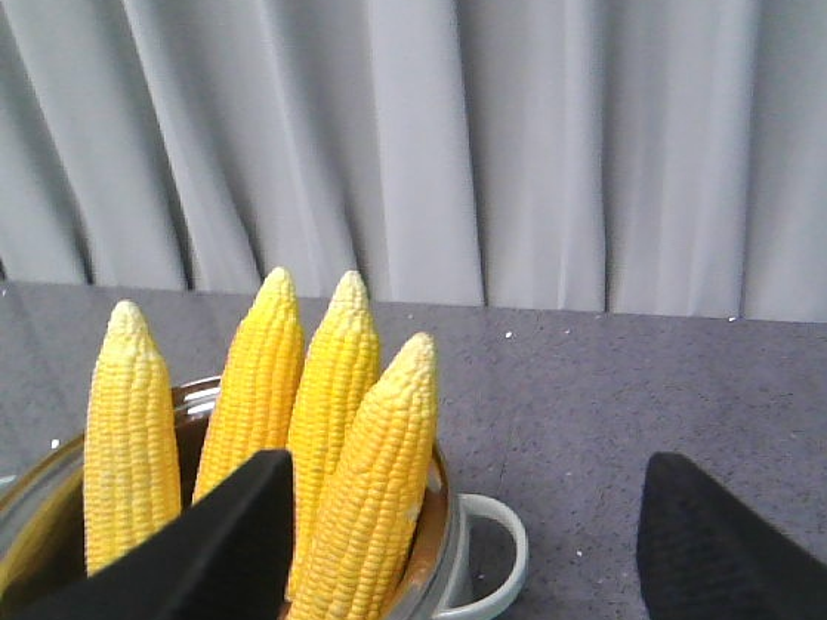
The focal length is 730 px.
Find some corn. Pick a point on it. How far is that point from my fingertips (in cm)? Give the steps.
Where the fingertips would meet: pixel (473, 508), depth ≈ 12.0 cm
Corn: pixel (373, 496), depth ≈ 33.9 cm
Ahead = object depth − fingertip depth = 33.9 − 12.0 = 21.9 cm
Right of the fingertips ≈ -4.6 cm
Down from the fingertips ≈ 4.9 cm
Total distance = √(ahead² + right² + down²) = √(21.9² + (-4.6)² + 4.9²) = 22.9 cm
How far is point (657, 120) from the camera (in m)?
0.65
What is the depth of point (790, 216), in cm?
67.2
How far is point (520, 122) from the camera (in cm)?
67.1
